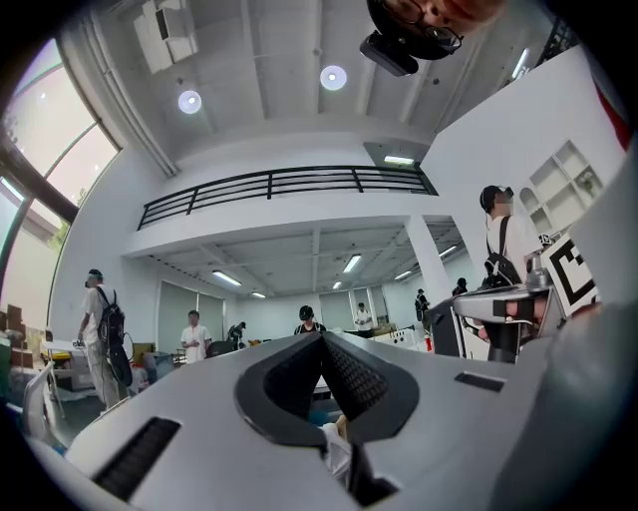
So which is further, the point at (336, 156) or the point at (451, 184)?
Answer:
The point at (336, 156)
Is distance camera to the point at (324, 169) smaller than 1 meter?
Answer:
No
The point at (255, 231) and the point at (228, 145): which of them is farther from the lens?
Answer:
The point at (228, 145)
camera to the point at (268, 214) distance pls
I need it in m.
Answer:
About 1.96 meters
Compute the depth of the point at (222, 224) in camera coordinates. I need it in m.
Answer:
About 1.89 meters
What is the direct line distance between the point at (255, 231) and the point at (228, 145) (m)?
Answer:
About 2.87 meters
